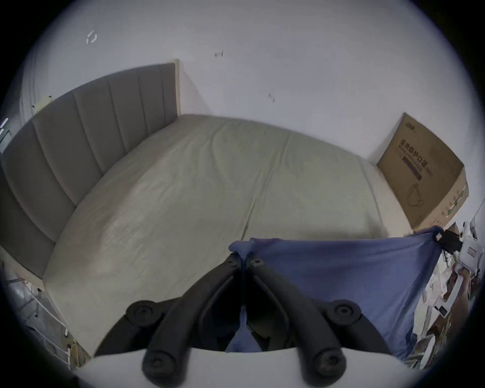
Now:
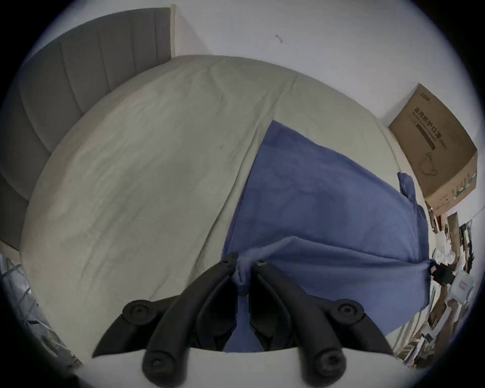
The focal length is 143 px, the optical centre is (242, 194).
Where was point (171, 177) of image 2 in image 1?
[194, 263]
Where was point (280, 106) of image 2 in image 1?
[267, 192]
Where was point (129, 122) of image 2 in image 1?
[154, 208]
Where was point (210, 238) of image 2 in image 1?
hidden
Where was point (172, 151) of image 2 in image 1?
[192, 244]
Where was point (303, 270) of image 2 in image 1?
hidden
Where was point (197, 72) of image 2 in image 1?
[201, 150]
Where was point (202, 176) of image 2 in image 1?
[213, 263]
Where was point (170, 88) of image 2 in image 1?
[180, 172]
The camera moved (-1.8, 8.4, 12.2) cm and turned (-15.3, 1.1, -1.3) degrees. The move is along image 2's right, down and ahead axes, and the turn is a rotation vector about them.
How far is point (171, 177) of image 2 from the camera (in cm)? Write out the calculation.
In image 1: (194, 263)
Lens distortion: too large to triangulate
Depth by eye: about 15.7 cm
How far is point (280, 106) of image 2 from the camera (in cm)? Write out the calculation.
In image 1: (267, 192)
Lens distortion: too large to triangulate
Depth by eye: about 27.5 cm
